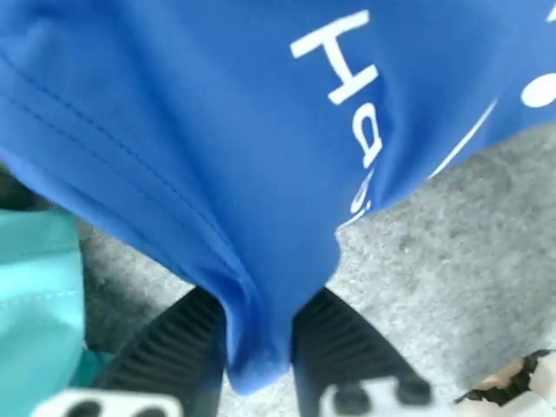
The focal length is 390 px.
Camera distance of point (215, 386)?
Options: 4.8 centimetres | 9.6 centimetres
9.6 centimetres
Tell me how much more distant point (79, 307) is than point (349, 395).
Options: 2.8 centimetres | 9.7 centimetres | 18.2 centimetres | 5.2 centimetres
2.8 centimetres
Please identify which of point (442, 234) and point (261, 393) is nearest the camera.
Options: point (261, 393) | point (442, 234)
point (442, 234)
So how far away from us is point (128, 382) in this picture?
Options: 8.1 centimetres | 2.5 centimetres | 3.7 centimetres | 5.5 centimetres
8.1 centimetres
Compute the depth of point (489, 344) in camera coordinates.
Options: 20.8 centimetres | 10.2 centimetres
20.8 centimetres
Point (442, 234) and point (349, 395): distance?
Options: 10.4 centimetres | 19.6 centimetres
10.4 centimetres
